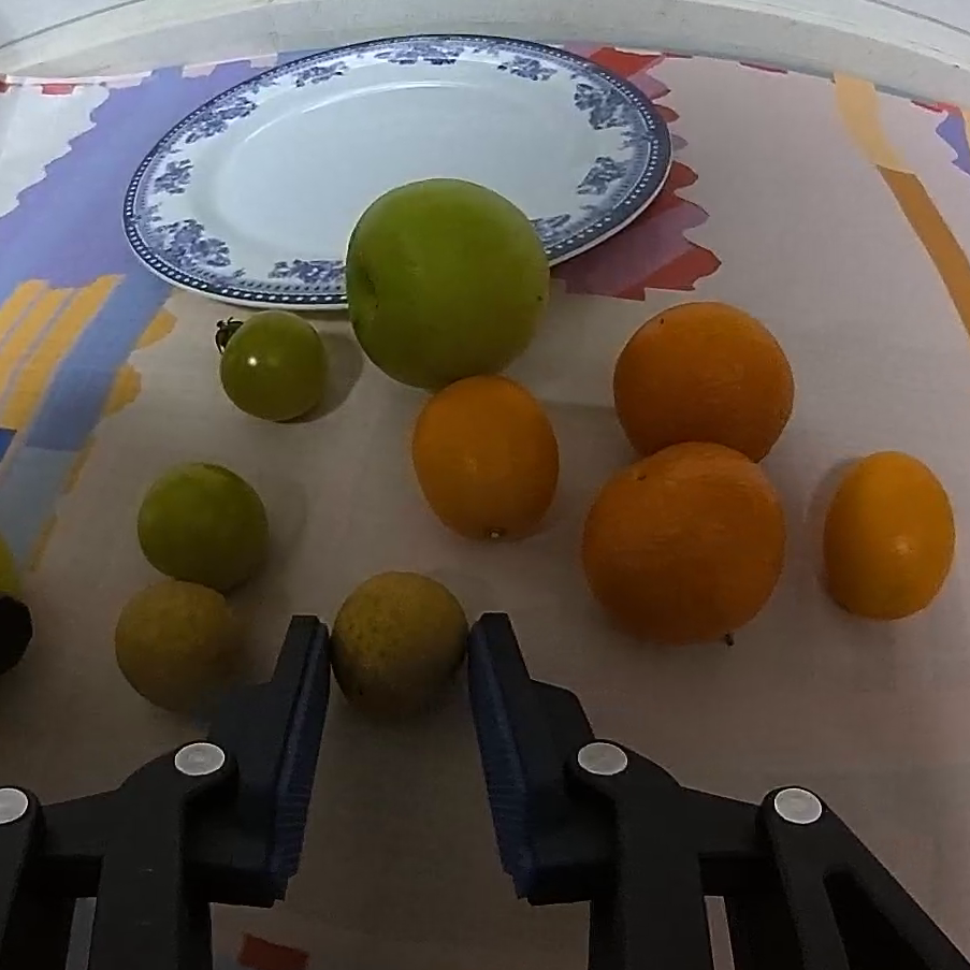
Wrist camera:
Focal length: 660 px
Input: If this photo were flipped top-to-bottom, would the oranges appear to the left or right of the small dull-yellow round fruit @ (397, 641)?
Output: right
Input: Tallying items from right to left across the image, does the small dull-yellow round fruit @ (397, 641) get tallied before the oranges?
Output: no
